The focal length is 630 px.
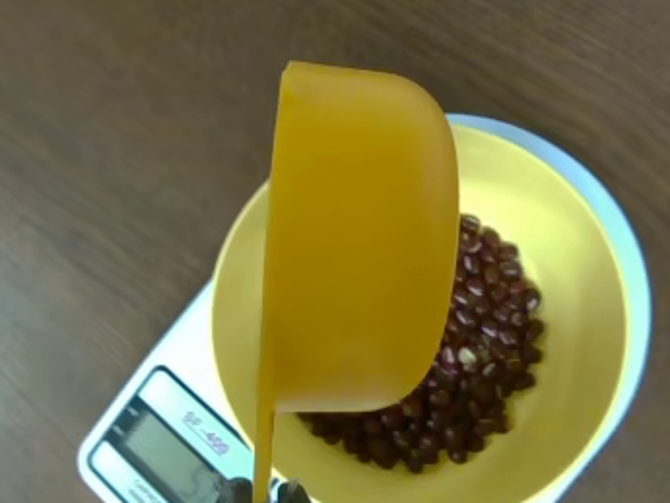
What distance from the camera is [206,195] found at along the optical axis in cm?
29.1

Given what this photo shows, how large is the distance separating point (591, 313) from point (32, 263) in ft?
0.800

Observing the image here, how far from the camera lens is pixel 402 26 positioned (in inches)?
11.83

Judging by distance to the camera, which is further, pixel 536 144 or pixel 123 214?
pixel 123 214

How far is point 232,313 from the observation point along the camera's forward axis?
0.653ft

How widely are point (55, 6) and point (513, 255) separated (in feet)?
0.871

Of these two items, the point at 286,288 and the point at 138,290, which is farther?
the point at 138,290

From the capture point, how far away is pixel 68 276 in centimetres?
28.9

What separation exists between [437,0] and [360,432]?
201 mm

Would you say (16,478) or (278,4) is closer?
(16,478)

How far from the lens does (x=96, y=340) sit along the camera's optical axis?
281mm

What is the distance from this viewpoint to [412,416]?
8.37 inches

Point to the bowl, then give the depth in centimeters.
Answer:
(569,441), 18.0 centimeters

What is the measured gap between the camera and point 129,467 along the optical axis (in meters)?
0.249

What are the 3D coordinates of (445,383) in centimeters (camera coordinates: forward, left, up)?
(21.4, -3.7, -4.4)

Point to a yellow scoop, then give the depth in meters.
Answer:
(360, 235), 0.100 meters

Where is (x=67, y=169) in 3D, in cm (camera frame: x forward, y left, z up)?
(30.2, 13.3, 4.0)

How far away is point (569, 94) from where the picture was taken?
28.5 centimetres

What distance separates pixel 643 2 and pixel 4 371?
332 mm
